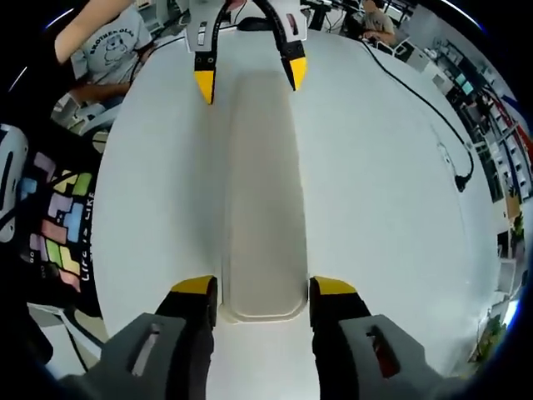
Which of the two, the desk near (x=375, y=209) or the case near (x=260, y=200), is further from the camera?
the desk
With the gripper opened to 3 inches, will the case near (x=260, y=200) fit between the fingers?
yep
